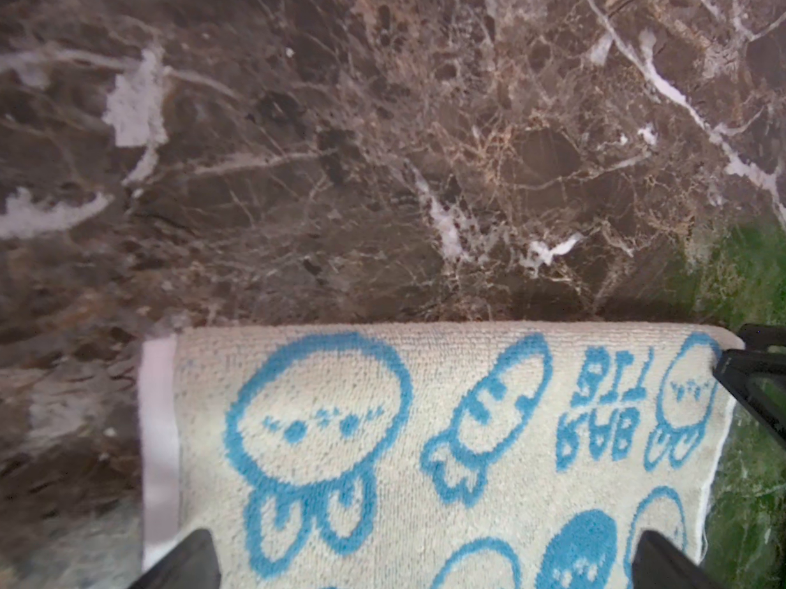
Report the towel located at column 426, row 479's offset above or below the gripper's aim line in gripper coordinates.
down: 2.1 centimetres
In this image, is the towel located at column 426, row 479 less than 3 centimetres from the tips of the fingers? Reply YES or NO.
NO
